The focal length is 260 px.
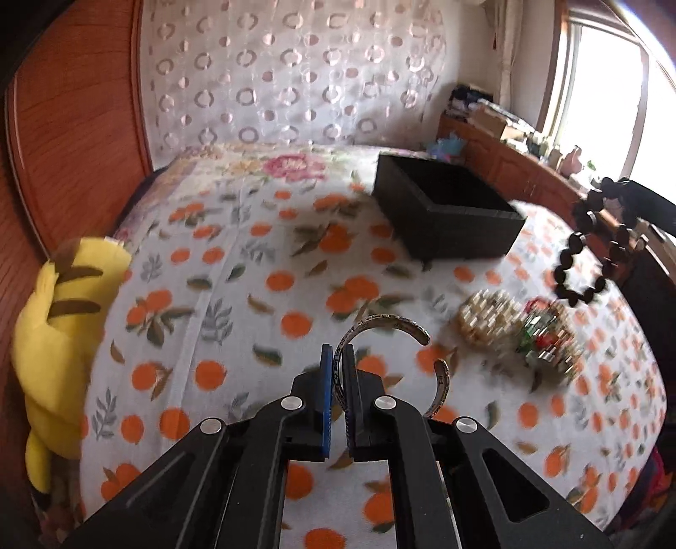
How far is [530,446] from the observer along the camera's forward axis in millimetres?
115

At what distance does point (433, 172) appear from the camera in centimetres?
28.5

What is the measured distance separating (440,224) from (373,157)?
1.135m

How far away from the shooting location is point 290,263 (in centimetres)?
21.0

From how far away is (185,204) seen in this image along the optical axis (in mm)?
266

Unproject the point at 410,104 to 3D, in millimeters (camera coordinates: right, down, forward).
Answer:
(587, -1488, 1666)

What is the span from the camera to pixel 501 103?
4.463ft

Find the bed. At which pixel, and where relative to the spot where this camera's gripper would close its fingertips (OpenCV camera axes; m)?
[236,262], offset (-0.085, -0.056, 0.076)

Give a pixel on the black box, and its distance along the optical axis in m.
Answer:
(444,223), 0.197 m

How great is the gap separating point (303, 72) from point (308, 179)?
48.79 inches

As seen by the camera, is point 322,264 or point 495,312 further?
point 322,264

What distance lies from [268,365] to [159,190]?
0.903 metres

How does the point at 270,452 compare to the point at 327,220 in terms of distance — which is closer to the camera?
the point at 270,452

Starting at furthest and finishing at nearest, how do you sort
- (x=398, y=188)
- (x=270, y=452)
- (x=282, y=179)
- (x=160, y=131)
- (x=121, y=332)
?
(x=160, y=131), (x=282, y=179), (x=398, y=188), (x=121, y=332), (x=270, y=452)

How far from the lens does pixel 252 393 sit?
13.6 cm

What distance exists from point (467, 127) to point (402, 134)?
1.831 feet

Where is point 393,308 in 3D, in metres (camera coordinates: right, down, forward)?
(0.041, 0.015, 0.188)

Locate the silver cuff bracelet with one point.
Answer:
[393,324]

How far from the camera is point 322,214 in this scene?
266mm

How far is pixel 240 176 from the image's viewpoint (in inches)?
36.39
